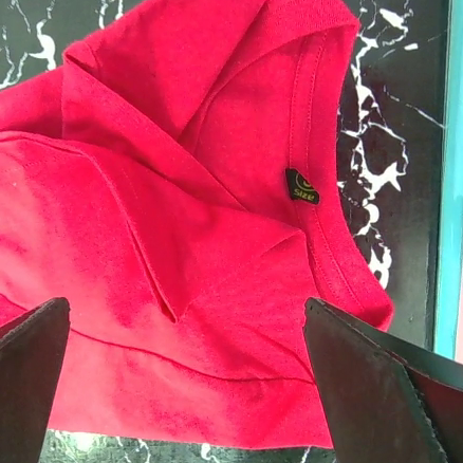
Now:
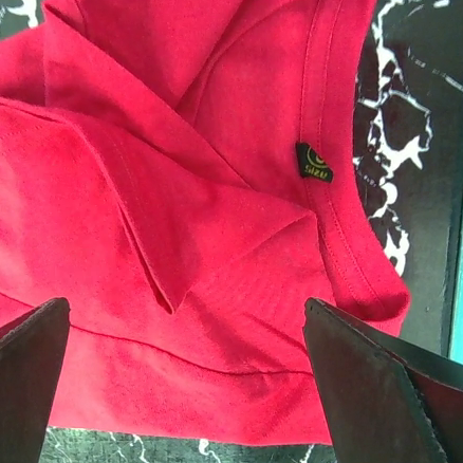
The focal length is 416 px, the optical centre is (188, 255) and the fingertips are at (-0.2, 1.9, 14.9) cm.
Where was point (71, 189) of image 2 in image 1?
[84, 212]
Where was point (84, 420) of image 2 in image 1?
[93, 424]
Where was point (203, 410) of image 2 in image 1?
[204, 415]
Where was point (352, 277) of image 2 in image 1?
[340, 290]
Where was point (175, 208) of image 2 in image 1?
[178, 228]
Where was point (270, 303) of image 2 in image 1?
[264, 314]
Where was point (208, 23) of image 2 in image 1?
[206, 66]
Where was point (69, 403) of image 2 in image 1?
[79, 408]
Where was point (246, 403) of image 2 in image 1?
[245, 408]
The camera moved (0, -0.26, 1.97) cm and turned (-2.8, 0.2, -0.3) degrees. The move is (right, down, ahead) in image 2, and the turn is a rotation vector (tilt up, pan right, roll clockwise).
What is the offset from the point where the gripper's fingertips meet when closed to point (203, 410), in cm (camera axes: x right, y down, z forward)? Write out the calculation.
In image 1: (204, 415)
Lens distortion: small
Corrected for the turn = (204, 415) rotated by (2.8, -0.2, 0.3) degrees = (202, 392)
Parallax in y = 392 - 410 = -18 px
Pixels from centre = 392 - 255 = 137 px
Depth = (focal length * move down - pixels from centre * move ahead) / parallax = (416 * (-0.26) - 137 * 1.97) / (-18) = (-108.16 - 269.89) / (-18) = -378.05 / (-18) = 21.0 cm
Right of the camera = (x - centre x) * depth / focal length = (203 - 188) * 21.0 / 416 = 0.8 cm
Down from the camera = (y - centre y) * depth / focal length = (410 - 255) * 21.0 / 416 = 7.8 cm
From the fingertips = (right, down, depth) - fingertips = (0.8, 7.8, 21.0) - (-0.2, 1.9, 14.9) = (1.0, 5.9, 6.1) cm
Between the fingers? no
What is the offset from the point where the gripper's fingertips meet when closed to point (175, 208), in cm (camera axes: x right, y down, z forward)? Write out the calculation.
In image 1: (178, 228)
Lens distortion: small
Corrected for the turn = (178, 228) rotated by (2.8, -0.2, 0.3) degrees = (177, 207)
Parallax in x = 177 - 175 = 2 px, too small to triangulate
Depth by eye: about 17.7 cm
Right of the camera = (x - centre x) * depth / focal length = (175 - 188) * 17.7 / 416 = -0.6 cm
Down from the camera = (y - centre y) * depth / focal length = (208 - 255) * 17.7 / 416 = -2.0 cm
From the fingertips = (right, down, depth) - fingertips = (-0.6, -2.0, 17.7) - (-0.2, 1.9, 14.9) = (-0.4, -3.9, 2.8) cm
Between the fingers? no
